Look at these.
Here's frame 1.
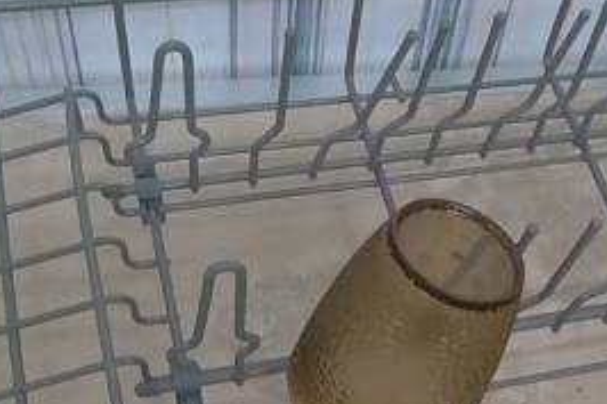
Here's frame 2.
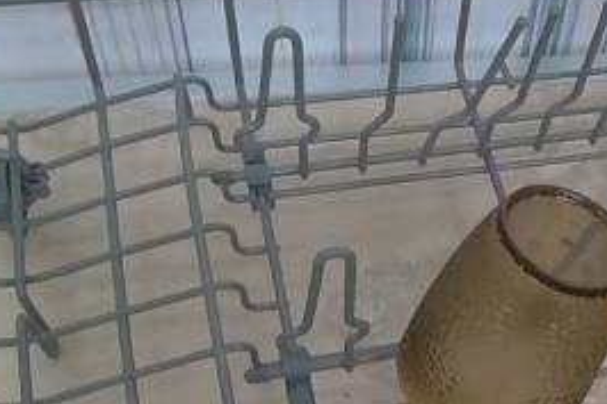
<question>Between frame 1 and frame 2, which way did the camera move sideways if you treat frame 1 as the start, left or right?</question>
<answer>Left.</answer>
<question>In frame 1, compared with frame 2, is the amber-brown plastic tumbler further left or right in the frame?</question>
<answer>Left.</answer>
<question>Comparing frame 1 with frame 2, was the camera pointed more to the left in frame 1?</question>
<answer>No.</answer>
